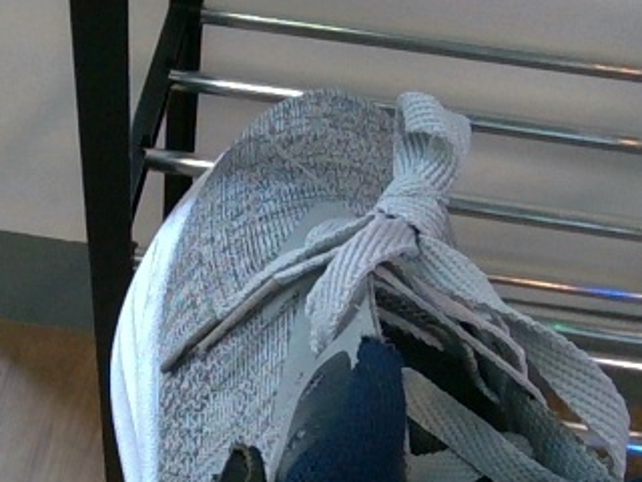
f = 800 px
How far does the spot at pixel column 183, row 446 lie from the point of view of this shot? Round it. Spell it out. thirteen centimetres
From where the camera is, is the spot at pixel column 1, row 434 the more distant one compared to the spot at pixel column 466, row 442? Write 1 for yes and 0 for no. 1
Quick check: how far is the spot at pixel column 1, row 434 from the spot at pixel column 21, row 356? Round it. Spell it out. nine centimetres
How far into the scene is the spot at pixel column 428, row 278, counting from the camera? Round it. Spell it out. fourteen centimetres
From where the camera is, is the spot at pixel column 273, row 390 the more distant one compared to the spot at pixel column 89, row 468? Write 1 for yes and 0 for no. 0
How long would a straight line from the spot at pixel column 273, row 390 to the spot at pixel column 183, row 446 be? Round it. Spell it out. two centimetres
